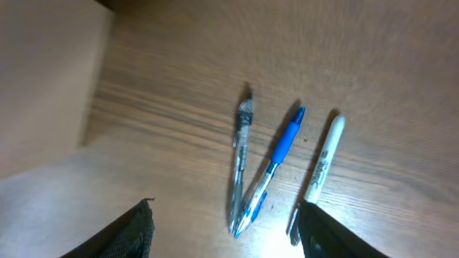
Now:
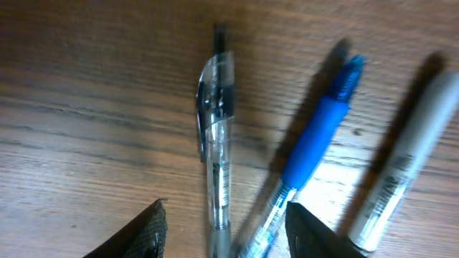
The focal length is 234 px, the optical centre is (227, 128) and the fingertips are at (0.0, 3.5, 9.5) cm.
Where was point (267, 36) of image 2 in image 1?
[268, 95]
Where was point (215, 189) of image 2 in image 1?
[239, 160]
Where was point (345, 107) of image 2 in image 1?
[298, 126]
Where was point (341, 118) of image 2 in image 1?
[296, 130]
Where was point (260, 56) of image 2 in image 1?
[265, 103]
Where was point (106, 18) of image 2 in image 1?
[205, 81]
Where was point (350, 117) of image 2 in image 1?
[301, 133]
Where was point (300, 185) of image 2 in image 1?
[278, 161]
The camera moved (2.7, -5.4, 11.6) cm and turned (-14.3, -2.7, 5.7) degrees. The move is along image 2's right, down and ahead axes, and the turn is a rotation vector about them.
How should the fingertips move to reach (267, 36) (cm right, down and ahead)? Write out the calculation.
Same point in image 1: (268, 95)
Lens distortion: small, but the parallax is too slight for a reliable depth
Depth by eye ≈ 8.7 cm
Right of the camera = (x - centre x) × depth / focal length = (267 - 227) × 8.7 / 234 = 1.5 cm
Down from the camera = (y - centre y) × depth / focal length = (36 - 128) × 8.7 / 234 = -3.4 cm
From the fingertips = (right, down, depth) - fingertips = (1.5, -3.4, 8.7) - (0.0, 3.5, 9.5) = (1.5, -6.9, -0.8) cm
Between the fingers? no
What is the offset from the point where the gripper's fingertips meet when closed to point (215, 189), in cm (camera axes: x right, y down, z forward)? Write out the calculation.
Same point in image 1: (239, 160)
Lens distortion: small
Corrected for the turn = (239, 160) rotated by (14.3, 2.7, -5.7) degrees = (250, 99)
Shift in y = 99 - 189 = -90 px
Pixels from centre = 99 - 128 = -29 px
Depth = (focal length × move down - pixels from centre × move ahead) / shift = (234 × (-5.4) - (-29) × 11.6) / (-90) = (-1263.6 - (-336.4)) / (-90) = -927.2 / (-90) = 10.3 cm
Right of the camera = (x - centre x) × depth / focal length = (215 - 227) × 10.3 / 234 = -0.5 cm
Down from the camera = (y - centre y) × depth / focal length = (189 - 128) × 10.3 / 234 = 2.7 cm
From the fingertips = (right, down, depth) - fingertips = (-0.5, 2.7, 10.3) - (0.0, 3.5, 9.5) = (-0.5, -0.8, 0.8) cm
Between the fingers? maybe
